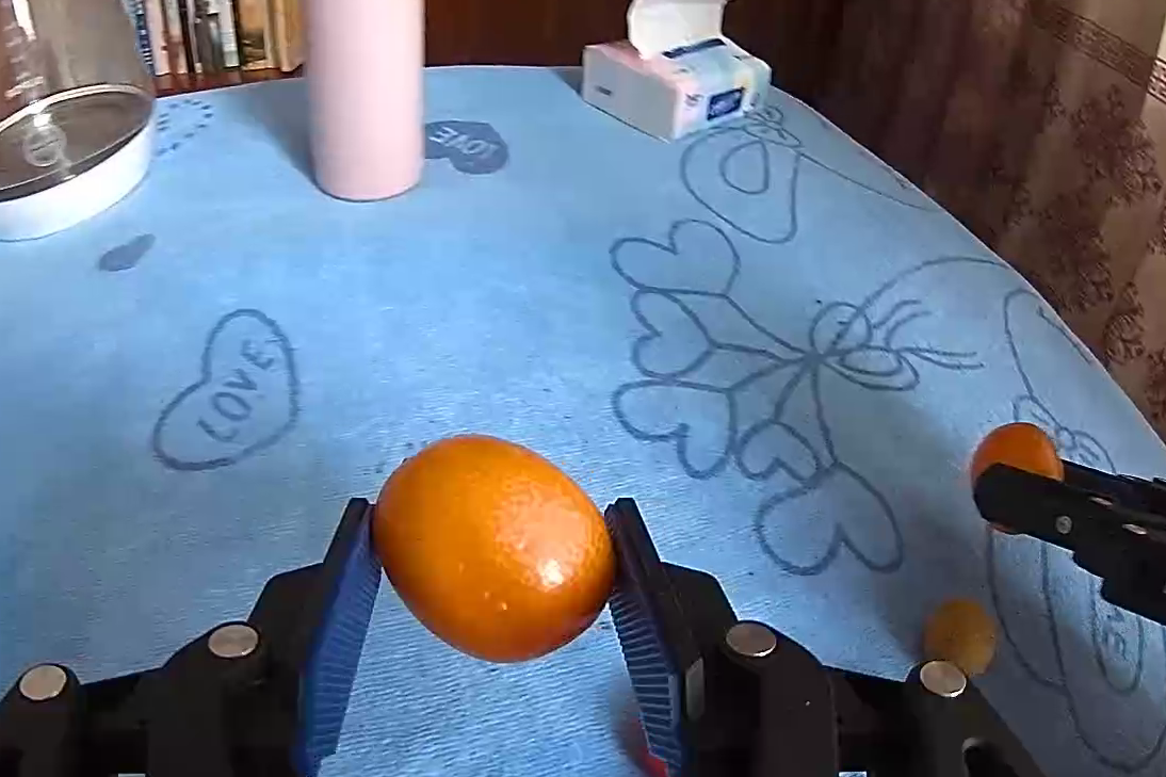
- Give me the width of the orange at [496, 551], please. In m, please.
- 0.042 meters
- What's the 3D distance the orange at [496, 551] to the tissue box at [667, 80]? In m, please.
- 0.392 meters
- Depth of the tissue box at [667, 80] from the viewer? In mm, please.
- 404 millimeters
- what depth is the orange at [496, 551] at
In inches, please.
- 3.9 inches
